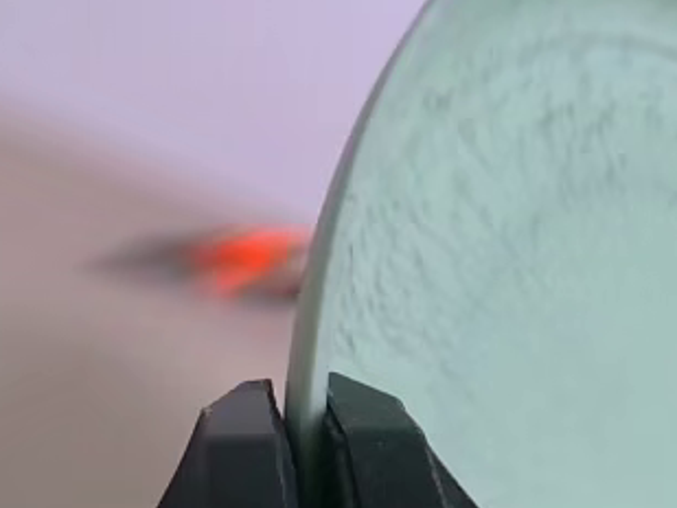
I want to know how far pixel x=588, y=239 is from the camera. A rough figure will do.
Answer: Approx. 15 centimeters.
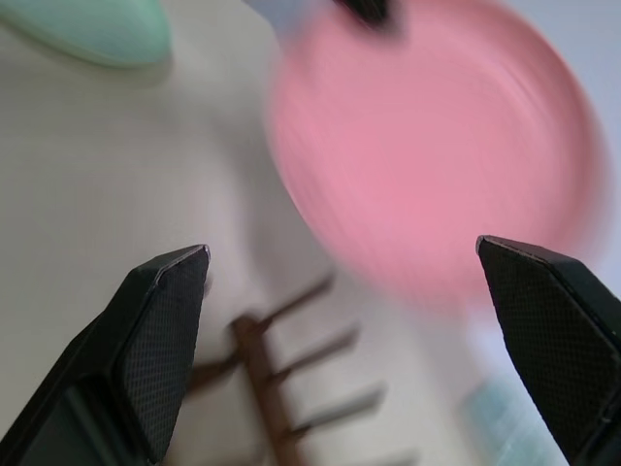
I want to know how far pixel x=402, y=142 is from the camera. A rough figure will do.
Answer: Approx. 24 centimeters.
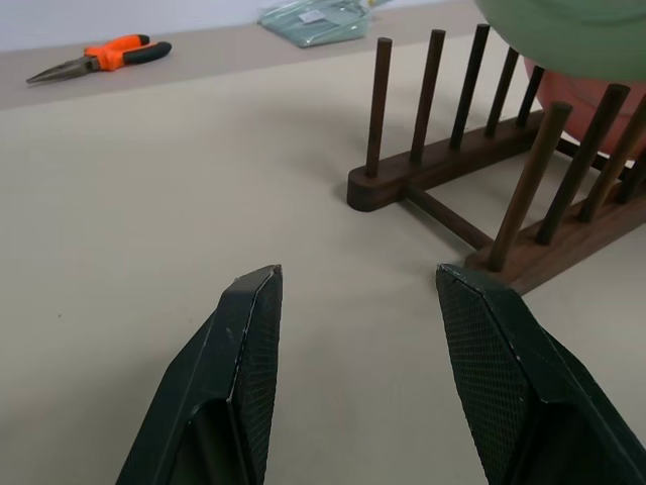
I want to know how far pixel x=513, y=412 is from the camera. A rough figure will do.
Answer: Approx. 6 centimeters.
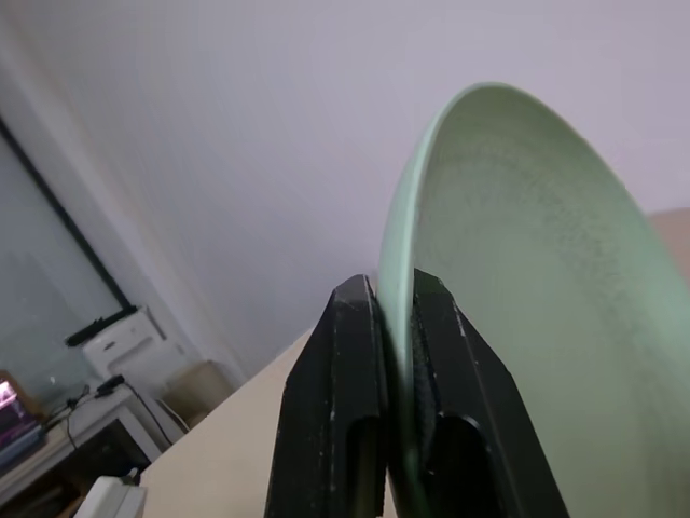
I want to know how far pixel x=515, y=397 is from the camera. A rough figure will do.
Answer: Approx. 6 centimeters.
